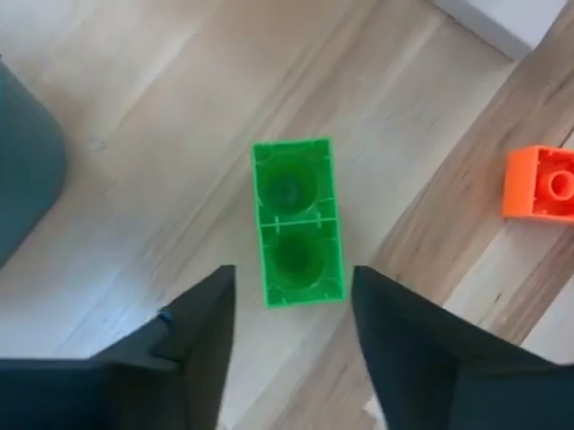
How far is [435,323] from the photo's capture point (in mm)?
74

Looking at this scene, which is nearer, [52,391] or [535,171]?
[52,391]

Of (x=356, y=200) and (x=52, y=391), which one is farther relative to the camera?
(x=356, y=200)

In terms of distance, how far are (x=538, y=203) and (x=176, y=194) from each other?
0.548 ft

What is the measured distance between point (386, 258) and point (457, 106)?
8.4 cm

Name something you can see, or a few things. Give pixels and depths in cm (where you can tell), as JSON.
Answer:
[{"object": "counter", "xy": [165, 179], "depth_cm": 17.9}, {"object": "two-stud green block", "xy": [294, 223]}]

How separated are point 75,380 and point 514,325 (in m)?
0.213

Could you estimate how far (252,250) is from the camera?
181mm

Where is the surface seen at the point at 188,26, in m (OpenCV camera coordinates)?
(-0.048, -0.090, 0.183)

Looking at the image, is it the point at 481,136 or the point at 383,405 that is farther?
the point at 481,136

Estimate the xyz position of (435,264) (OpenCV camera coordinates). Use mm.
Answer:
(72, 24, 193)

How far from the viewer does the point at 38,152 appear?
13.4cm

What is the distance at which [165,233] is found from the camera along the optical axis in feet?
0.582

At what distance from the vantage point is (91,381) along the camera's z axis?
3.4cm

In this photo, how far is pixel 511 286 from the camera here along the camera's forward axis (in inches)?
7.74

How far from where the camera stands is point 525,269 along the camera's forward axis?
0.198 metres

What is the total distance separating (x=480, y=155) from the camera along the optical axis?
197mm

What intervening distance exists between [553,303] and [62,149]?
244 mm
